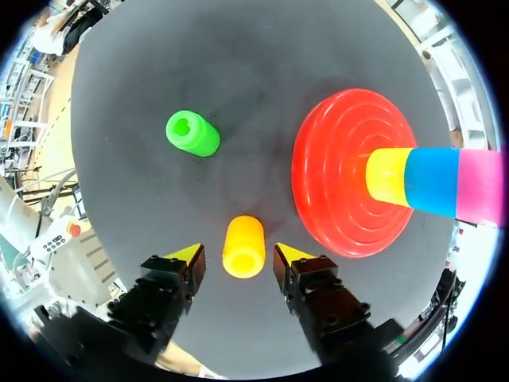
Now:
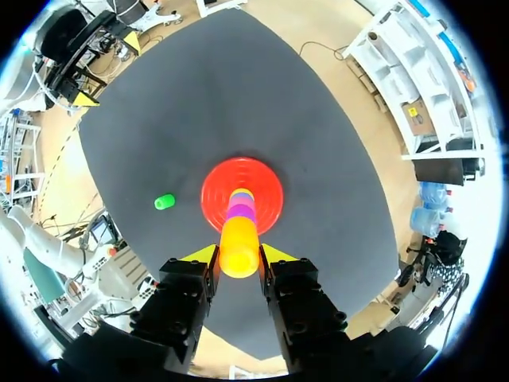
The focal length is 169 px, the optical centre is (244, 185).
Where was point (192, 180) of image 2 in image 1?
[274, 97]
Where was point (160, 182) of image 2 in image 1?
[187, 90]
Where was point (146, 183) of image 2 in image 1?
[154, 92]
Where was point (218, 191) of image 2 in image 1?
[346, 132]
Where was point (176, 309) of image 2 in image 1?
on the gripper
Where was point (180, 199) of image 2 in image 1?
[232, 135]
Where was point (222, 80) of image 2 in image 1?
out of view
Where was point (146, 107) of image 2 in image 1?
out of view
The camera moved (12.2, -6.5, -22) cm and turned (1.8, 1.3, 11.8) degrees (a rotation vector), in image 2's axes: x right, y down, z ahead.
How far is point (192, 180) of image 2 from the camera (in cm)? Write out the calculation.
In image 1: (274, 97)
Lens distortion: too large to triangulate
Depth ≈ 35.6 cm
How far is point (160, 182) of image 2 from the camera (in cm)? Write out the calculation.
In image 1: (187, 90)
Lens distortion: too large to triangulate
Depth ≈ 35.6 cm
